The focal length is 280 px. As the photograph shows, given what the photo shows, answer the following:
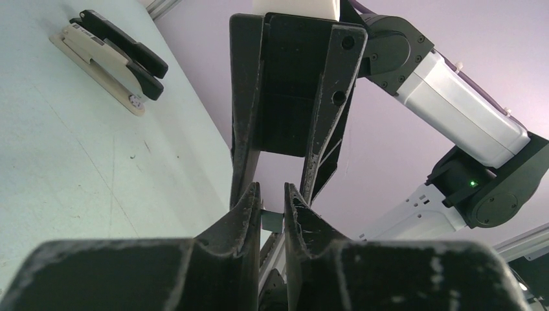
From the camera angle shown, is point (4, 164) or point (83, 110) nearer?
point (4, 164)

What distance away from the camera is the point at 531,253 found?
0.632 m

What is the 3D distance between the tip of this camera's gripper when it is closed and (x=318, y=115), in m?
0.053

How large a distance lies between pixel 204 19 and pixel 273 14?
69.0cm

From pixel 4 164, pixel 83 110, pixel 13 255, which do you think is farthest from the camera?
pixel 83 110

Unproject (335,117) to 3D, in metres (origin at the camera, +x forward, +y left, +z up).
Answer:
(0.167, -0.036, 0.023)

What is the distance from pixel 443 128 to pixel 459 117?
20 mm

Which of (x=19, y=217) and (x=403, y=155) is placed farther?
(x=403, y=155)

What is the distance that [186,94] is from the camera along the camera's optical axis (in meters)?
0.688

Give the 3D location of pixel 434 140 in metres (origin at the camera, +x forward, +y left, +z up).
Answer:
(0.693, -0.398, 0.039)

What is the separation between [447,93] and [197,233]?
383 millimetres

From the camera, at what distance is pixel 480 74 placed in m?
0.660

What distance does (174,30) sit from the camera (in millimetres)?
791

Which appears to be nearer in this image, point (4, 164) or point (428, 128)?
point (4, 164)

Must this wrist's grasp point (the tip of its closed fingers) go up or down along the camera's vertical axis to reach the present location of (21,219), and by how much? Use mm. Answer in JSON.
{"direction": "down", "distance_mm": 35}

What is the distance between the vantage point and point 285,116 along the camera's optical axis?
0.206 metres

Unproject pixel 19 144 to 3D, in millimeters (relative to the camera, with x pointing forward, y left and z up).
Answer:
(264, 246, 11)

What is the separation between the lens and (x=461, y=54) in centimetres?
66.3

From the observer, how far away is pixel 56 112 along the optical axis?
1.048 feet

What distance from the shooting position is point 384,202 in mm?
731

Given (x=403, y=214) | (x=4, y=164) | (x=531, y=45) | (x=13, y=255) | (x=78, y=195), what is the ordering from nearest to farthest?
1. (x=13, y=255)
2. (x=4, y=164)
3. (x=78, y=195)
4. (x=403, y=214)
5. (x=531, y=45)

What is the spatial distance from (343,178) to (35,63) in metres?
0.649

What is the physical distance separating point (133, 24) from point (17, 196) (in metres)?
0.534

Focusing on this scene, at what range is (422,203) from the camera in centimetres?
39.4

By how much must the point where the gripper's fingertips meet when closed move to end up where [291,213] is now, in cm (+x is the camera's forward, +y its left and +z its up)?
(-4.9, -0.7, -0.3)

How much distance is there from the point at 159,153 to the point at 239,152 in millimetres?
339

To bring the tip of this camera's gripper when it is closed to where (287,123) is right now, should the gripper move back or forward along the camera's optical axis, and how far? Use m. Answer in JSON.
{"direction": "forward", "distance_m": 0.060}
